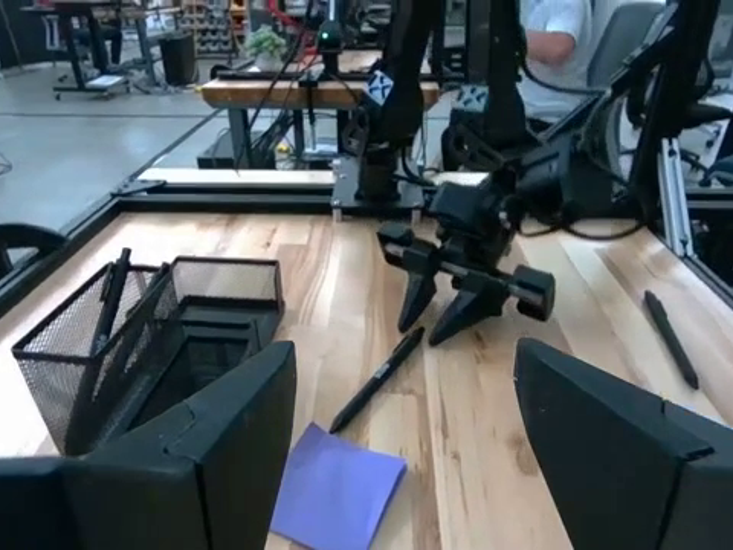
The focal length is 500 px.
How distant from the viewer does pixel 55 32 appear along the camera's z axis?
5.178 meters

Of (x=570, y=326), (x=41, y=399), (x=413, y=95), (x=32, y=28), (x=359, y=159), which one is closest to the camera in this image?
(x=41, y=399)

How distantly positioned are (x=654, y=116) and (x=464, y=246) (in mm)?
351

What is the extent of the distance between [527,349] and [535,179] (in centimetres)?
37.4

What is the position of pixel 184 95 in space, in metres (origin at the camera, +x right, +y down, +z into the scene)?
(-1.927, -1.894, 5.224)

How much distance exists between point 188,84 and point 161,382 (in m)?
5.566

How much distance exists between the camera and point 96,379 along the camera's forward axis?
302 mm

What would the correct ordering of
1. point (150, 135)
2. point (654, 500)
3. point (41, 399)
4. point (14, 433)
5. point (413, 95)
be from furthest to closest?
point (150, 135) > point (413, 95) > point (14, 433) > point (41, 399) > point (654, 500)

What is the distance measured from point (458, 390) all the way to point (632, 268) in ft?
1.008

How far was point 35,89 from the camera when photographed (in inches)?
208.37

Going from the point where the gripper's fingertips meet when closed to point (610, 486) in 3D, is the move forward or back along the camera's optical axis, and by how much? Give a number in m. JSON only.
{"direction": "back", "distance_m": 0.037}

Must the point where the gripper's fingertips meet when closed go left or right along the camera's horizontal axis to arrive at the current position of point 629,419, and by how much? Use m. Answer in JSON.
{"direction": "right", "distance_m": 0.026}

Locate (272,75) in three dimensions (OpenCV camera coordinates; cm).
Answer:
(-33.6, -71.2, 177.0)

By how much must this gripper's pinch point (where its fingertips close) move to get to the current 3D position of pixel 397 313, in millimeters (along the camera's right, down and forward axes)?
(20, 19, 384)

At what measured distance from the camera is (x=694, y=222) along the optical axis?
0.675 meters

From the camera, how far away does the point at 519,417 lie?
37.6 cm

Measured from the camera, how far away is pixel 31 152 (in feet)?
12.237

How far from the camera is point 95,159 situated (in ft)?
11.641

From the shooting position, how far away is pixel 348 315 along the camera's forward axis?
0.492m

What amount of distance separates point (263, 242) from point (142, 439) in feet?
1.891

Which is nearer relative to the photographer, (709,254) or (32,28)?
(709,254)

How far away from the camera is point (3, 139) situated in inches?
156.96

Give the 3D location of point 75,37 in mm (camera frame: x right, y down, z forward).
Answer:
(-3012, -2458, 5105)

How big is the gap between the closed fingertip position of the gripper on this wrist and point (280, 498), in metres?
0.255

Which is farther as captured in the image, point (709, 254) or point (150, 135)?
point (150, 135)

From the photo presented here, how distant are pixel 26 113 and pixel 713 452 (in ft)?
19.233

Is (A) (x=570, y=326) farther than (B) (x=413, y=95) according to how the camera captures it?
No
